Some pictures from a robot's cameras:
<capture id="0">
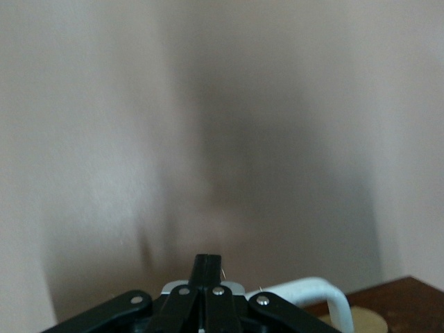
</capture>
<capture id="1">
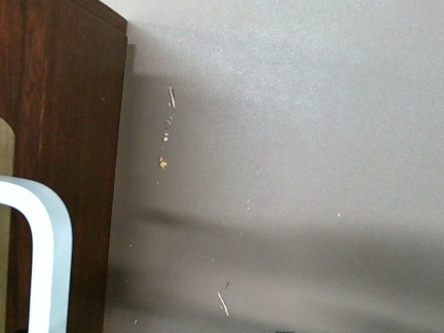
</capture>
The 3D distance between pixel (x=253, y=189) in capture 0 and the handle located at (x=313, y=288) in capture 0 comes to 5 inches.
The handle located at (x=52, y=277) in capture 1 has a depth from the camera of 5 inches.
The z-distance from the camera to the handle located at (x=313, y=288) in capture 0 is 6 inches.
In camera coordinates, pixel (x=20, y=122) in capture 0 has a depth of 10 inches.
